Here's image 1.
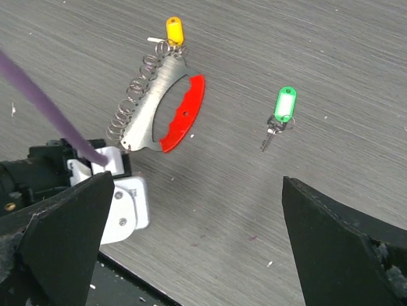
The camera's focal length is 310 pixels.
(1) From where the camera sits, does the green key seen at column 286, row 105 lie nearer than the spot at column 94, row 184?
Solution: no
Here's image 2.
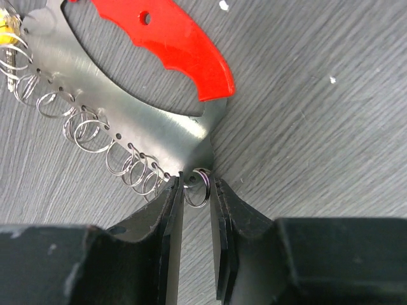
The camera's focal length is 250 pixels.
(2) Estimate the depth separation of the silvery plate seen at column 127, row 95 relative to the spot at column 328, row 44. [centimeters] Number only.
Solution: 3.9
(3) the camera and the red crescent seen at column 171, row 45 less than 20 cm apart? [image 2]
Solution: yes
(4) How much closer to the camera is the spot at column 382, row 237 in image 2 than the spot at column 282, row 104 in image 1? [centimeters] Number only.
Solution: 35.9
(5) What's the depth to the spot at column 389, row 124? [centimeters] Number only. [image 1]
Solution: 37.5
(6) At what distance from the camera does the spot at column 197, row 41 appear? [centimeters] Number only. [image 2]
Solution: 12.3
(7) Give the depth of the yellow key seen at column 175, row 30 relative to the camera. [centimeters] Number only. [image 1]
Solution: 42.7
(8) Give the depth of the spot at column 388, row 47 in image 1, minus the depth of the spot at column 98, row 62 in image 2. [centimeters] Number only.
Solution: 24.1
